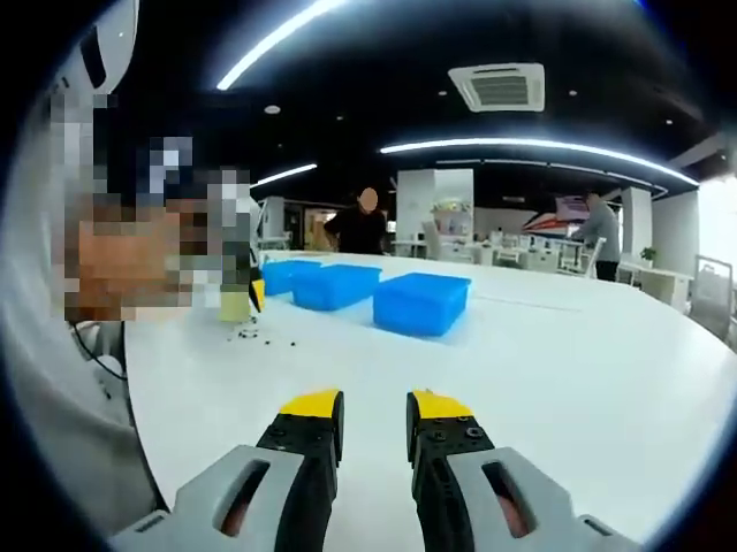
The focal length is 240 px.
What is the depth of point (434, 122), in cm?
287.1
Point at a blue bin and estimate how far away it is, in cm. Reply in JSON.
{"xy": [336, 286], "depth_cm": 40.5}
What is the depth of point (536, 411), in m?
0.14
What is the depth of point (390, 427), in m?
0.15
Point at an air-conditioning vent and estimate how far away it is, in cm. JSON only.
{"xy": [487, 92], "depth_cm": 176.1}
